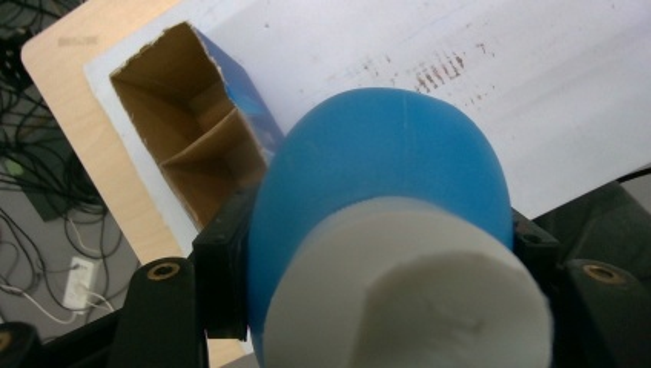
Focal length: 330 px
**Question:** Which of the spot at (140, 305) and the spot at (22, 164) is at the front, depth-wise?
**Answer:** the spot at (140, 305)

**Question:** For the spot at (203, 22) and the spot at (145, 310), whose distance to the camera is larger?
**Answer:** the spot at (203, 22)

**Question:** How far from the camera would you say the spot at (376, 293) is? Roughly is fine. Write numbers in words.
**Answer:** six centimetres

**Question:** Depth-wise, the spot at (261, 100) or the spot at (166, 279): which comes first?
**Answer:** the spot at (166, 279)

